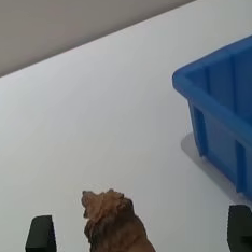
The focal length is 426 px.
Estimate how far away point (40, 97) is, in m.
0.45
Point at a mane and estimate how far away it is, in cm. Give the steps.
Location: (112, 220)
Edge pixels: (87, 238), (134, 212)
Apparent size = sqrt((134 - 87)**2 + (238 - 212)**2) = 54 px
Actual size ~ 2.6 cm
Depth = focal length * actual size / apparent size = 426 * 2.6 / 54 = 20.5 cm
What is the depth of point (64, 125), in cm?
39.6
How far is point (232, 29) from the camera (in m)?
0.48
